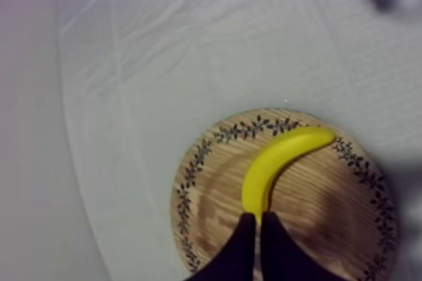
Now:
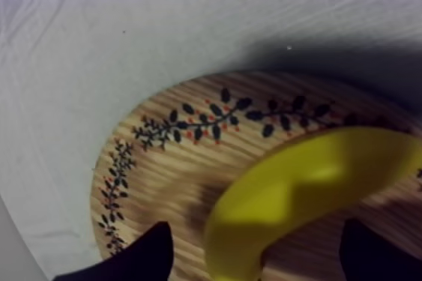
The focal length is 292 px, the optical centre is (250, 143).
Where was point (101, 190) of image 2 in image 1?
[185, 168]
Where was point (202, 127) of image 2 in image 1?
[248, 132]
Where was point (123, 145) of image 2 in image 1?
[206, 141]
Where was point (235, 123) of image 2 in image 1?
[262, 130]
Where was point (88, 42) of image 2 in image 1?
[191, 90]
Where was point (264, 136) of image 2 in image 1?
[273, 135]
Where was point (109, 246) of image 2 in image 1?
[179, 207]
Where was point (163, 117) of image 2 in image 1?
[230, 127]
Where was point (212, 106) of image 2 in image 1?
[253, 122]
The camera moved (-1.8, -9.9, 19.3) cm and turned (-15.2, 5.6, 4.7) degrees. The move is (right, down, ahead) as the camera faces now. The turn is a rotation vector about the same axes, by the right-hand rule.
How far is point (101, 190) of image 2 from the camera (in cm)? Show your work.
In image 1: (185, 168)
Lens distortion: too large to triangulate
Estimated depth ≈ 20.3 cm
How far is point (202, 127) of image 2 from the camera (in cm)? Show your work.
In image 1: (248, 132)
Lens distortion: small
With the camera's turn undone = (248, 132) rotated by (15.2, -5.6, -4.7) degrees = (214, 53)
Shift in y = 53 − 127 = -74 px
Pixels from centre = 53 − 143 = -90 px
Depth = (focal length × move down − pixels from centre × move ahead) ÷ shift = (292 × (-9.9) − (-90) × 19.3) ÷ (-74) = (-2890.8 − (-1737)) ÷ (-74) = -1153.8 ÷ (-74) = 15.6 cm
